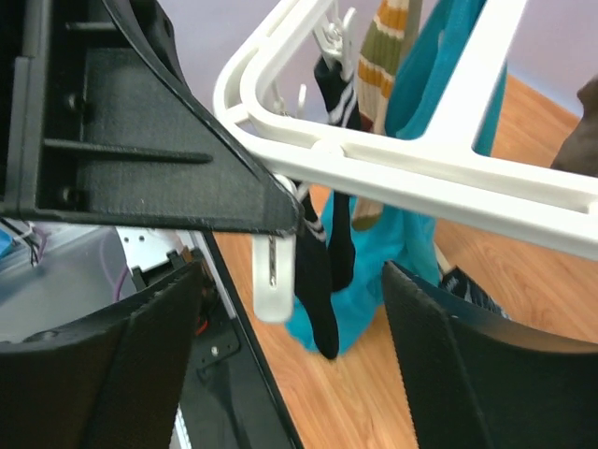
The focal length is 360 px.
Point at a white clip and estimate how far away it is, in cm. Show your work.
Location: (273, 253)
Edge pixels: (253, 279), (293, 279)
Size in the image = 293 - 253 = 40 px
Actual size ≈ 1.4 cm
Depth = focal length * actual size / size in the image = 360 * 1.4 / 40 = 12.6 cm
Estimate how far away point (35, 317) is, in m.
0.606
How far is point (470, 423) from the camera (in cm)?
7.6
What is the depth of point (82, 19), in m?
0.118
